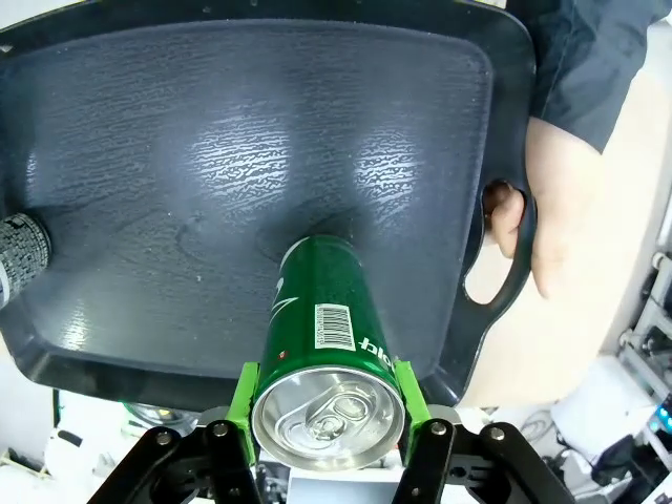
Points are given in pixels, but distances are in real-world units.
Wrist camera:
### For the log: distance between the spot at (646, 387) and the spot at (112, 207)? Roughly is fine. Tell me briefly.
About 228 centimetres apart.

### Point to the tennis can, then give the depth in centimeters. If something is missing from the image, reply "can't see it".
can't see it

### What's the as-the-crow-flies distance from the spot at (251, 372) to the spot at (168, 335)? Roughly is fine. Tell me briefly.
Approximately 20 centimetres.

